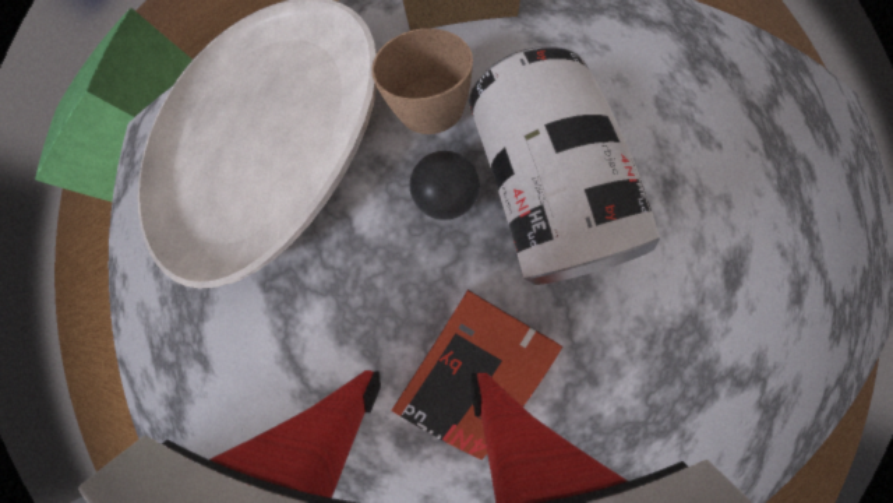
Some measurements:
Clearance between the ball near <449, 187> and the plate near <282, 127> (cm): 3.8cm
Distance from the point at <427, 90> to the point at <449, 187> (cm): 9.3cm
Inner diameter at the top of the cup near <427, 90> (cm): 5.5cm
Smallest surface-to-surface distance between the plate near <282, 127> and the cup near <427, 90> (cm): 0.5cm
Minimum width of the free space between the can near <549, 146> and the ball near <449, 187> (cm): 0.8cm
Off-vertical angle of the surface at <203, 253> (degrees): 69°
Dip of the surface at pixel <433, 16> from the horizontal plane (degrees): 90°
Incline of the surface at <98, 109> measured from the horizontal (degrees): 90°
